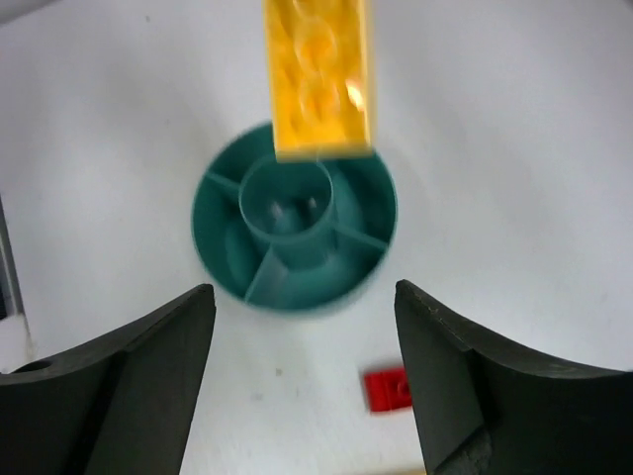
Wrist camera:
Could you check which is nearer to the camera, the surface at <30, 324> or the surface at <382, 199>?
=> The surface at <382, 199>.
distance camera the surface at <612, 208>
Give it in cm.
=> ~34.9 cm.
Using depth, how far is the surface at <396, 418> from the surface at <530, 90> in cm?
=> ~34.1 cm.
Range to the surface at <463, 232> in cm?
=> ~35.6 cm.
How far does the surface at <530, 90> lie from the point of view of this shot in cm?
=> ~39.1 cm.
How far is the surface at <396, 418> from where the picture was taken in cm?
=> ~31.7 cm.
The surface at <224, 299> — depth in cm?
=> ~36.0 cm.
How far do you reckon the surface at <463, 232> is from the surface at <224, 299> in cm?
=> ~22.8 cm.
